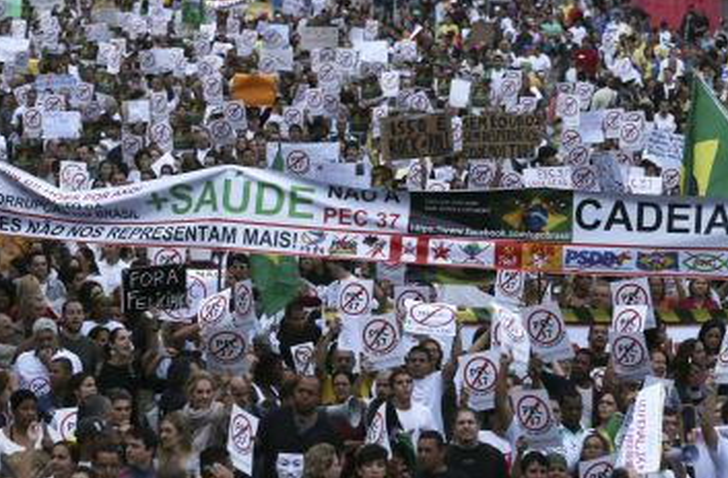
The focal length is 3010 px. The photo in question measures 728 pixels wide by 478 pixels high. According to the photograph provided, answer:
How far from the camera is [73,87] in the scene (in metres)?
29.9

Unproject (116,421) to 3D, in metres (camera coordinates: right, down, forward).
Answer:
(-1.14, 0.84, 13.85)

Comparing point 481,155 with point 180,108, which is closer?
point 481,155

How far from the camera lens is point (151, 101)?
28.6 m

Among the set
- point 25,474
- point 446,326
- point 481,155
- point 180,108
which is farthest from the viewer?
point 180,108

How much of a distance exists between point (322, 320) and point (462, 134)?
6.11 metres

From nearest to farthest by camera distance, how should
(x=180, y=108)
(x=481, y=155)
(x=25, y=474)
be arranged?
(x=25, y=474) < (x=481, y=155) < (x=180, y=108)

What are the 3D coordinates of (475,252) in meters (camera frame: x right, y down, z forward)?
(0.61, 0.07, 16.38)

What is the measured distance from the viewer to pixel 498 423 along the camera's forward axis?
14.4m

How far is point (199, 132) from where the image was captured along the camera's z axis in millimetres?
26783

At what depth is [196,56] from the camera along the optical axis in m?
35.7

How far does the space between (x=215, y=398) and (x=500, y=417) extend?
4.47 feet

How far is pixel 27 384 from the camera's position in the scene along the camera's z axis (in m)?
15.4

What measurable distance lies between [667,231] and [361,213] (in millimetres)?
1676

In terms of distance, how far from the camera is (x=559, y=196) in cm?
1642

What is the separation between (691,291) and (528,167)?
22.5ft

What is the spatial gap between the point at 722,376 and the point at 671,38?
3112cm

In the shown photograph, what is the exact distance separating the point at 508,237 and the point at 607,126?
37.2 ft

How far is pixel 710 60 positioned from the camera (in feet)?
130

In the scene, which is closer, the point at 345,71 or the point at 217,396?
the point at 217,396

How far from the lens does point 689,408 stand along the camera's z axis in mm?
14353

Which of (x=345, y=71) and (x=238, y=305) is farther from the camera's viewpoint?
(x=345, y=71)

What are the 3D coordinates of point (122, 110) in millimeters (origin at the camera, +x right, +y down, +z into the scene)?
(-2373, -1267, 29573)
